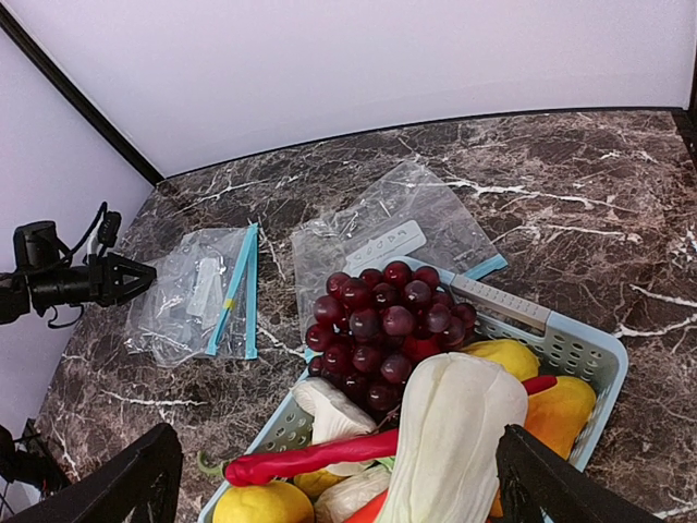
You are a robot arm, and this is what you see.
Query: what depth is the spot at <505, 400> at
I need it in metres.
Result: Roughly 0.140 metres
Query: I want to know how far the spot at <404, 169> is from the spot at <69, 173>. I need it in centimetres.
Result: Roughly 80.3 centimetres
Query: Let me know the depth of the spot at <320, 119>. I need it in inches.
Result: Roughly 24.6 inches
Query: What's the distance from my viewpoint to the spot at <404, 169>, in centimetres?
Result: Roughly 44.6 centimetres
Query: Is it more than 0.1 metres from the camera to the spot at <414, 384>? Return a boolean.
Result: True
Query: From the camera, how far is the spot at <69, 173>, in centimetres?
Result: Roughly 73.5 centimetres
